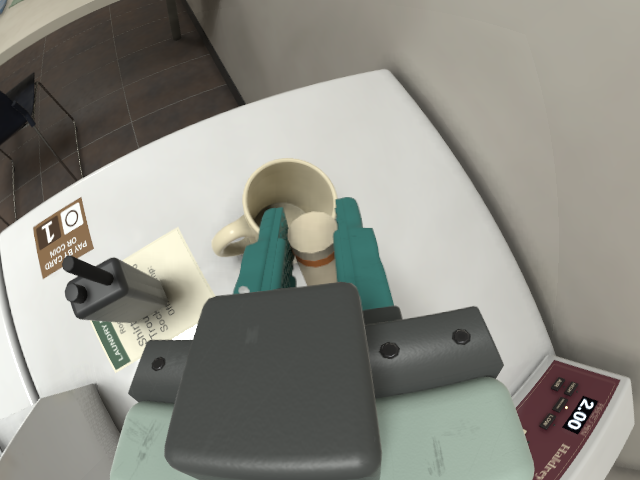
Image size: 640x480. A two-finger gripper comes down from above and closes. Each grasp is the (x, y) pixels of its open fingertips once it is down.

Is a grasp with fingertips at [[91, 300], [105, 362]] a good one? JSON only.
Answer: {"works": false, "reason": "finger_hits_object"}

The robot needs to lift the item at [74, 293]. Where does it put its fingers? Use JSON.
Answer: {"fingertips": [[58, 326], [98, 236]]}

